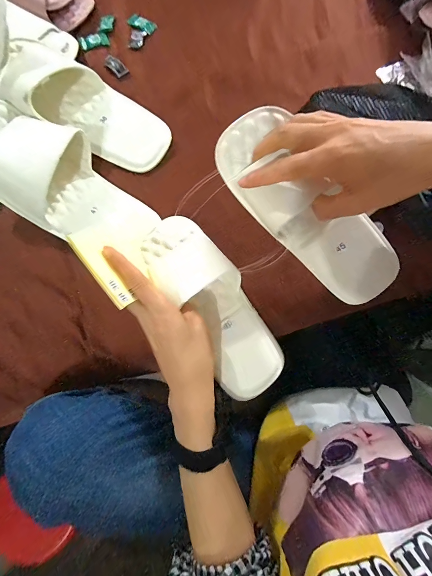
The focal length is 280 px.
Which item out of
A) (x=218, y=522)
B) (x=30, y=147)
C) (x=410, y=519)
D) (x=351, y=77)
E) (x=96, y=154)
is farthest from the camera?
(x=351, y=77)

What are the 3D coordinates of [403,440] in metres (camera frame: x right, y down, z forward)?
(0.180, 0.146, 0.272)

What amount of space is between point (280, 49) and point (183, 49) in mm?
156

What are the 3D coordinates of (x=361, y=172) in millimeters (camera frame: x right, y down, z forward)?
(114, -91, 223)

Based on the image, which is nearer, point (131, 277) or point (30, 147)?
point (131, 277)

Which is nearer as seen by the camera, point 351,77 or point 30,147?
point 30,147

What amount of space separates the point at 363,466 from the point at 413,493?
1.56 inches

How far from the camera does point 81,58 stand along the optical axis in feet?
1.454

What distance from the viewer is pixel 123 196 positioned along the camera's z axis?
14.82 inches

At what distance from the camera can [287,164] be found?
0.788ft

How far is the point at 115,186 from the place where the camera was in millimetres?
381

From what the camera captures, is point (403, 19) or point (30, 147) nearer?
point (30, 147)

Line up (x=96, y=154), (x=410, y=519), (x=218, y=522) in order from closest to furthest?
(x=410, y=519)
(x=218, y=522)
(x=96, y=154)

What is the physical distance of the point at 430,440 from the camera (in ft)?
0.892

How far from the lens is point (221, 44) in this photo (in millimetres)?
462

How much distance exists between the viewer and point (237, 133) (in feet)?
0.948

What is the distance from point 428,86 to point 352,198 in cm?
31.9

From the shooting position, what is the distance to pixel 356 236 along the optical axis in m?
0.297

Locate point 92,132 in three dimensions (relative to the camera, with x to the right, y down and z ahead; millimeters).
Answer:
(-170, -214, 391)

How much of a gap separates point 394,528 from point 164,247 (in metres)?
0.334

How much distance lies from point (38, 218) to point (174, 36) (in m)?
0.377

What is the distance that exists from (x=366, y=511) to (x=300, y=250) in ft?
0.777

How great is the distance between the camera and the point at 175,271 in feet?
1.066
